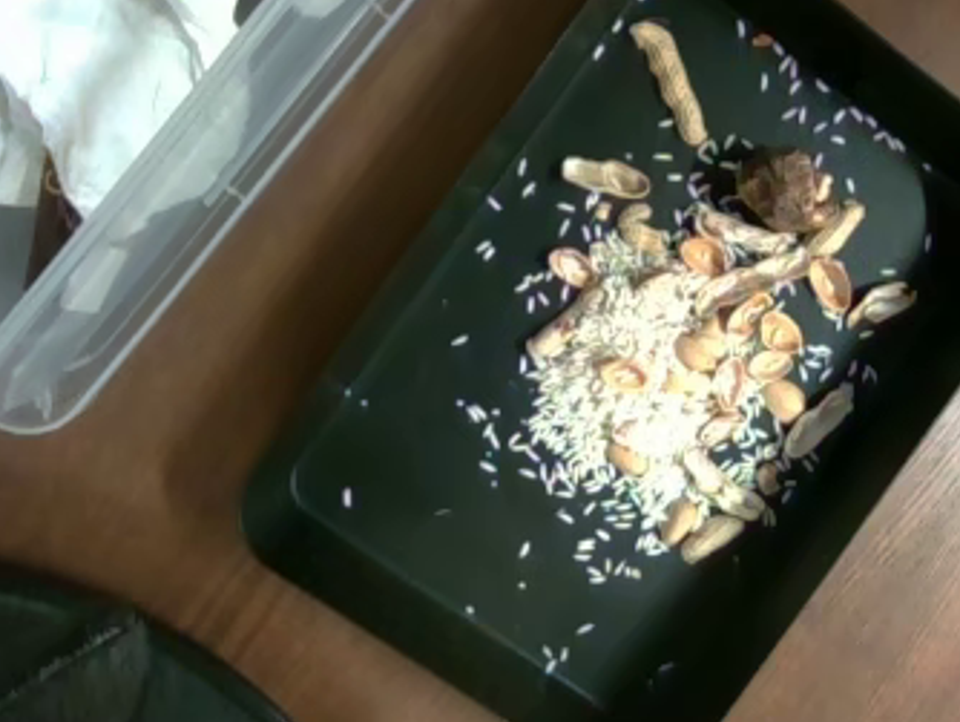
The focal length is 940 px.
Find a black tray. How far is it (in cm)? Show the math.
Pixel: (392, 527)
Edge pixels: (434, 668), (880, 43)
Span in pixels = sqrt((880 - 434)^2 + (668 - 43)^2) = 768 px
Real span ≈ 27.8 cm
Depth = focal length * real span / span in pixels = 940 * 27.8 / 768 = 34.0 cm
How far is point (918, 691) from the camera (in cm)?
38.2
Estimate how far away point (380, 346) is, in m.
0.352
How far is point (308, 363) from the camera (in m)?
0.353
